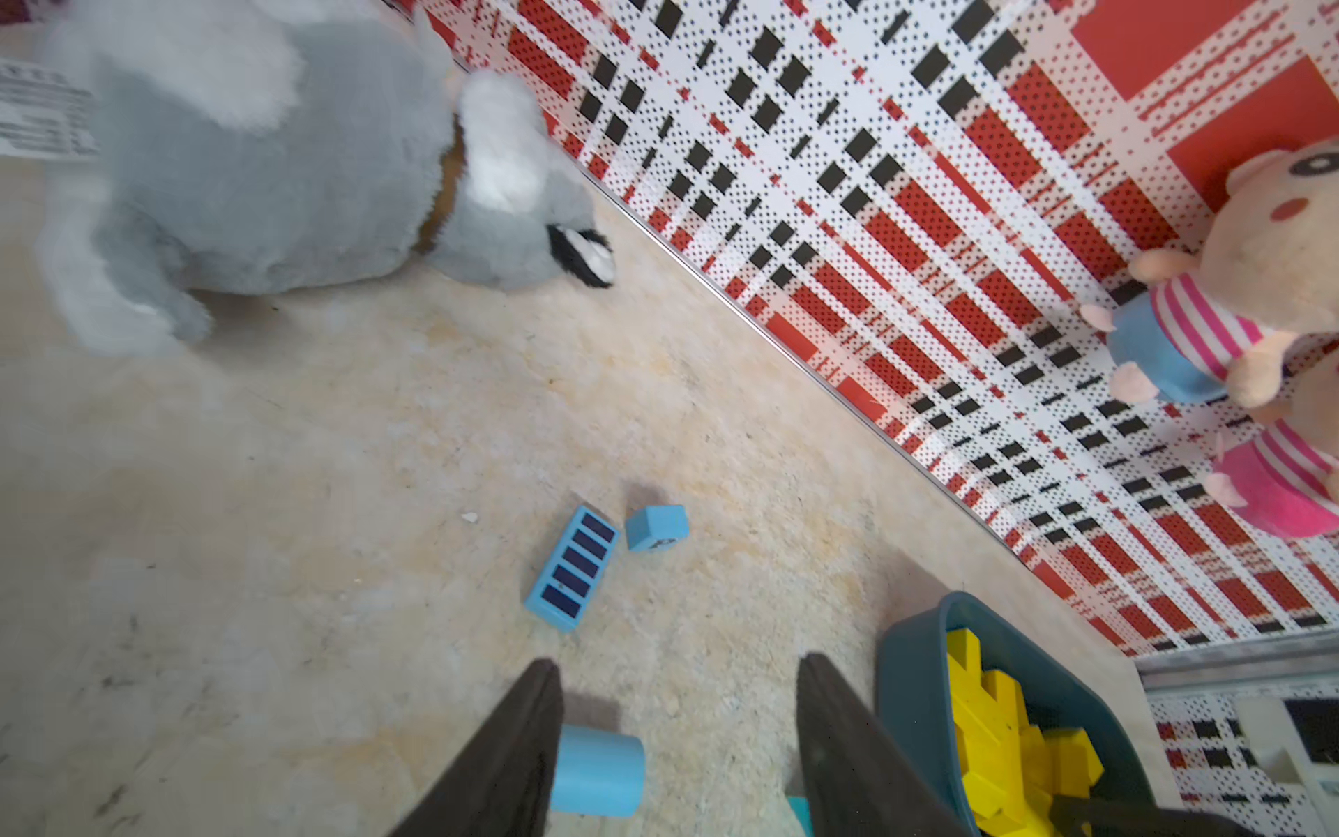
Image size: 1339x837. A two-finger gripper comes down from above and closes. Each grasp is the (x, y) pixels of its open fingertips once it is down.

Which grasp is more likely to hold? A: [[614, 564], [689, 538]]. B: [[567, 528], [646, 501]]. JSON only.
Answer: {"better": "A", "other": "slips"}

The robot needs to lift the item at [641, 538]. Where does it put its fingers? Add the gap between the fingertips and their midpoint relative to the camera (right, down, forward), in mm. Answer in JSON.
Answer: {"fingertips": [[644, 503], [654, 568]], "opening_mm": 40, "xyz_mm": [-17, 72, 297]}

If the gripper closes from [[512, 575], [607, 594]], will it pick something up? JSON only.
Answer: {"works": true}

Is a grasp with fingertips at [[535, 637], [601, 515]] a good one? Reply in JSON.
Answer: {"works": true}

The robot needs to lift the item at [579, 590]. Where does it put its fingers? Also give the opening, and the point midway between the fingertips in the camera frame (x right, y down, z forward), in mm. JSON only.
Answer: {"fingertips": [[531, 542], [607, 594]], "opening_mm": 51, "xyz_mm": [-59, 81, 262]}

